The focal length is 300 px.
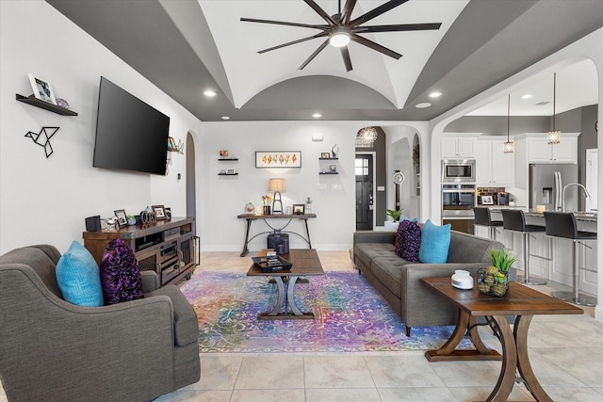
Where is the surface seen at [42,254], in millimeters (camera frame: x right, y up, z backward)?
(-1519, -315, -1762)

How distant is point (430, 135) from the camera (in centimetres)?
599

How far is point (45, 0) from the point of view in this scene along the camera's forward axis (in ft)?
7.66

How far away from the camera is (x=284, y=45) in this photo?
108 inches

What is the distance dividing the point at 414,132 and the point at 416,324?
593cm

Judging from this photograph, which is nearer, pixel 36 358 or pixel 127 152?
pixel 36 358

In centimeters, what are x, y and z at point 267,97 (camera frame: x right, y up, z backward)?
(-59, 177, -511)

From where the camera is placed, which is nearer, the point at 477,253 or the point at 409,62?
the point at 477,253

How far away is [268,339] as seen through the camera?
245cm

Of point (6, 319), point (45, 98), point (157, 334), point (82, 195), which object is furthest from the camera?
point (82, 195)

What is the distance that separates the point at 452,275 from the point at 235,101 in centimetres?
419

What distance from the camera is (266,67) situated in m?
4.58

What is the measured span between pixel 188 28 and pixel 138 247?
7.15ft

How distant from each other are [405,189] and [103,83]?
717 centimetres

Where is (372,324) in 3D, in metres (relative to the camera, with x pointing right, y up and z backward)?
(0.64, -1.12, -2.71)

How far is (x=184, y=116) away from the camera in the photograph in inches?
202

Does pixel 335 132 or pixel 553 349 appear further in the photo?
pixel 335 132

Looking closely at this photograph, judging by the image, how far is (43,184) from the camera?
235cm

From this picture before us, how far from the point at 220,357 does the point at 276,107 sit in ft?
13.3

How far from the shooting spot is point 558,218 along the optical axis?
3.34 metres

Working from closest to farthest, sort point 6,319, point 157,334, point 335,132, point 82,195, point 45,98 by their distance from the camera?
point 6,319 → point 157,334 → point 45,98 → point 82,195 → point 335,132

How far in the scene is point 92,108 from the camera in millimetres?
2920

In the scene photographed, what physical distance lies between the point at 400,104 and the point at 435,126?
1.14 metres
